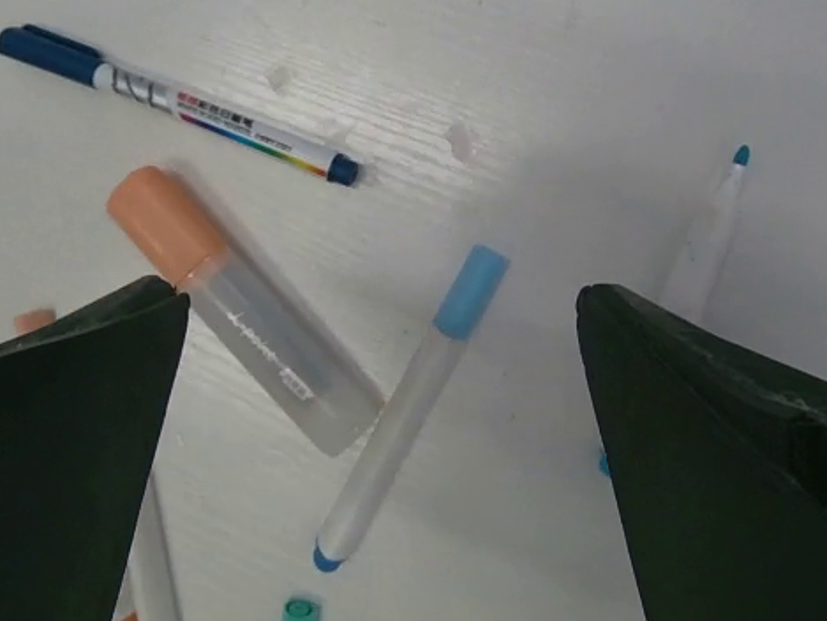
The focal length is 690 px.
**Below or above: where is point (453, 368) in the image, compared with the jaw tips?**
below

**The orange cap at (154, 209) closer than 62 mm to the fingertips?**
nope

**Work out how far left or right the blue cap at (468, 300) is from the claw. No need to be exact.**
0.03 m right

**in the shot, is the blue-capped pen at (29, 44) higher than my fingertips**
yep

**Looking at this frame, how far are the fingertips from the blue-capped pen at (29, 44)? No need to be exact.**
0.18 m

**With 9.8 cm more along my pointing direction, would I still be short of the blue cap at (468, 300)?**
nope

